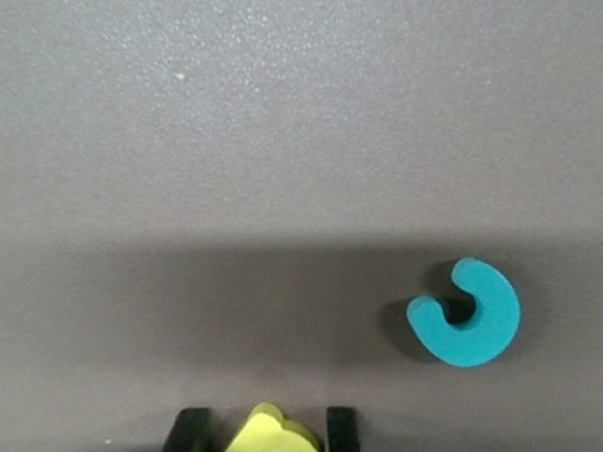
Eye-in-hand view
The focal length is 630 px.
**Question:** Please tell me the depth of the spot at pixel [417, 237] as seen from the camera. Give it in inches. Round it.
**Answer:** 6 in.

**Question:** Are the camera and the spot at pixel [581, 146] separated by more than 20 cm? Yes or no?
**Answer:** No.

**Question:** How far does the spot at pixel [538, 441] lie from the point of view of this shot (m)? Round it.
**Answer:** 0.15 m.

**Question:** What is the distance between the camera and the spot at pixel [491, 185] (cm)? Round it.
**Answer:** 15 cm.

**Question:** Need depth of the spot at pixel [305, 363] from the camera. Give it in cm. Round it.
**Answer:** 15 cm.

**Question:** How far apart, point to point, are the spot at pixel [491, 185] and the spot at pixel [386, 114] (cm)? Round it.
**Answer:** 3 cm.

